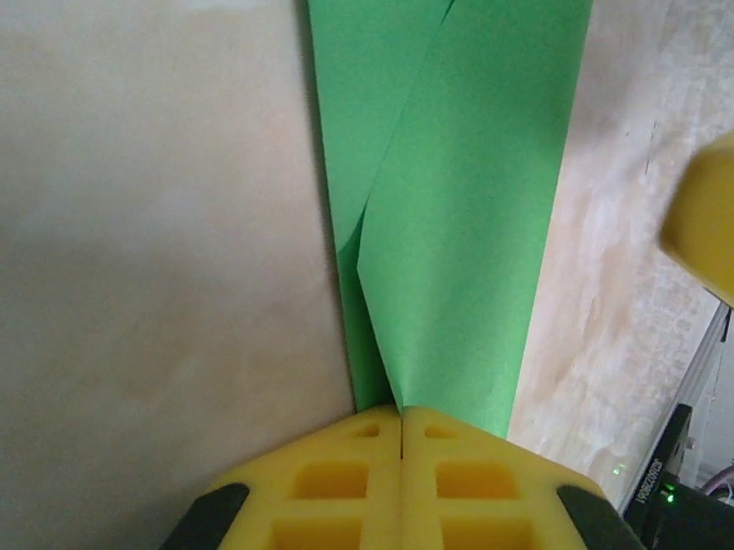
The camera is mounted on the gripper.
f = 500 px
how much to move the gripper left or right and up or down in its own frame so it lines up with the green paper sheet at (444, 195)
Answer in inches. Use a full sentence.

The sideways and vertical offset from the gripper's axis to the green paper sheet at (444, 195) is 0.3 in to the right and 1.7 in up.

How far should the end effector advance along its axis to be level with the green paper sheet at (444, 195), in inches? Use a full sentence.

Along the gripper's pointing direction, the green paper sheet at (444, 195) lies ahead of the fingertips by 0.5 in.

